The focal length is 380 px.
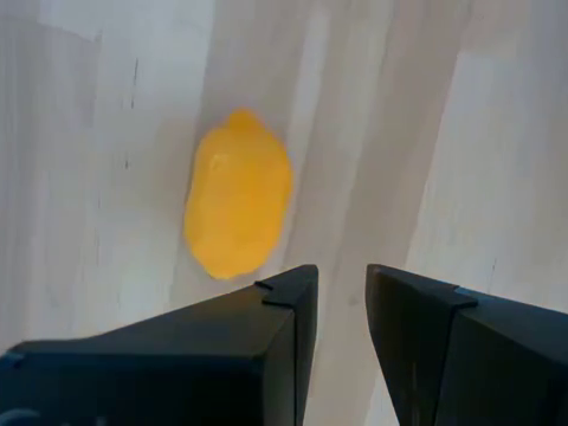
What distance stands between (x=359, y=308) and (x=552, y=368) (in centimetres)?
19.8

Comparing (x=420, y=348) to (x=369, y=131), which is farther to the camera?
(x=369, y=131)

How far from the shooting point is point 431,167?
23.0cm

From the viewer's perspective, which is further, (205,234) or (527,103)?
(527,103)

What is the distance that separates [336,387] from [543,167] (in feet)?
0.666

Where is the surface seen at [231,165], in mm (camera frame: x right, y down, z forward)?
(-22, -20, 166)

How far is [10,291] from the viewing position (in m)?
0.186

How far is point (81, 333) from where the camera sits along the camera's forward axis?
0.197 m

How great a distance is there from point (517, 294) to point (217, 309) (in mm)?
270

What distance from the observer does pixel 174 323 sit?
0.186ft

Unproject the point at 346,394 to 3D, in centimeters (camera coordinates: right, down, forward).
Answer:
(4.0, 11.6, 24.1)

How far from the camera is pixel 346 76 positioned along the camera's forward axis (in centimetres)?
20.8

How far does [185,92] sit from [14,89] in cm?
7.1

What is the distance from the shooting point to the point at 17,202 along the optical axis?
18.1 centimetres

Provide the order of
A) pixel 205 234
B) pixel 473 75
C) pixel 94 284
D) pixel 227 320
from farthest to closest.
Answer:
pixel 473 75 → pixel 94 284 → pixel 205 234 → pixel 227 320

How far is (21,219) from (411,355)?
183 millimetres

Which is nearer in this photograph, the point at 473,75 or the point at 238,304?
the point at 238,304

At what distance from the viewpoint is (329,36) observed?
0.665 feet

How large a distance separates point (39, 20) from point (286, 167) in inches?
4.89

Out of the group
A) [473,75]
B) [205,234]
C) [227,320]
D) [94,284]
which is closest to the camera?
[227,320]

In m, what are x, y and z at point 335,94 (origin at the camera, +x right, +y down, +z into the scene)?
(0.028, -0.065, 0.208)

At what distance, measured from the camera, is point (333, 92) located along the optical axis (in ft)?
0.683

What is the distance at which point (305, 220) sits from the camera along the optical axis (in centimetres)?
21.6
